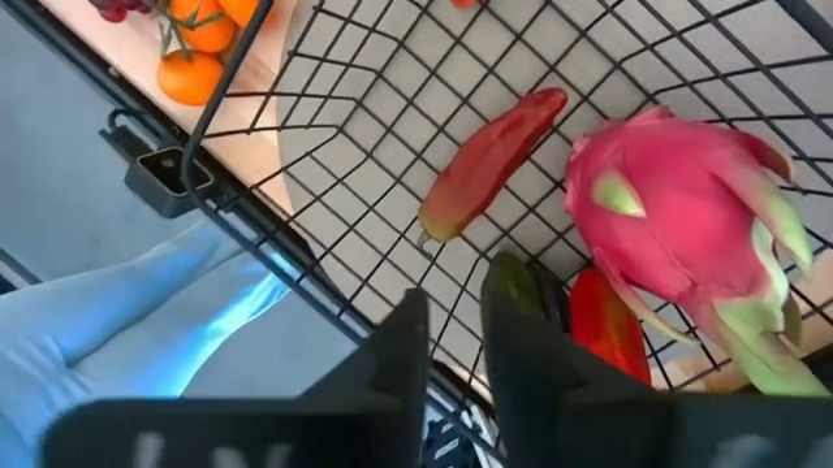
### Coming at the red pepper at <490, 156> from the same side as the pink dragon fruit at <681, 209>: is that the right or left in the camera image?
Right

### A list sorted from nearest to farthest from the camera puts the pink dragon fruit at <681, 209> before the red pepper at <490, 156>. Is that order correct or wrong?
Correct

